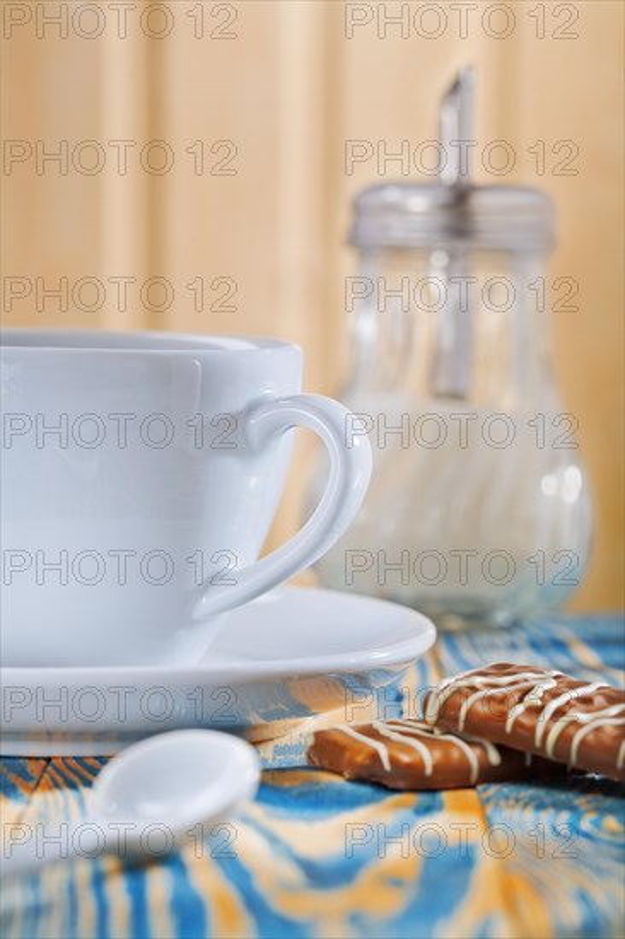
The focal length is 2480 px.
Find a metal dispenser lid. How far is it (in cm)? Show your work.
Location: (453, 200)
Edge pixels: (354, 204), (549, 197)
Span in the image = √((549 − 354)² + (204 − 197)²) = 195 px
True span ≈ 5.7 cm
Depth = focal length × true span ÷ span in the image = 2480 × 5.7 ÷ 195 = 72.5 cm
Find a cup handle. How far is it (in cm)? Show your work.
Location: (327, 507)
Edge pixels: (224, 612), (337, 402)
Span in the image = √((337 − 224)² + (612 − 402)²) = 238 px
True span ≈ 5.1 cm
Depth = focal length × true span ÷ span in the image = 2480 × 5.1 ÷ 238 = 53.1 cm
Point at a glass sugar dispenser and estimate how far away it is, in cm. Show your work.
Location: (458, 402)
Edge pixels: (453, 84), (473, 622)
Span in the image = √((473 − 453)² + (622 − 84)²) = 538 px
True span ≈ 15.7 cm
Depth = focal length × true span ÷ span in the image = 2480 × 15.7 ÷ 538 = 72.4 cm
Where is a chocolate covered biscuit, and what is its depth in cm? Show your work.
Location: (420, 757)
Edge pixels: (311, 746), (560, 770)
Span in the image = √((560 − 311)² + (770 − 746)²) = 250 px
True span ≈ 5.1 cm
Depth = focal length × true span ÷ span in the image = 2480 × 5.1 ÷ 250 = 50.6 cm
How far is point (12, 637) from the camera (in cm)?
53.5
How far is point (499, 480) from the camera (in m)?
0.716
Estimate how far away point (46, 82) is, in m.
0.878
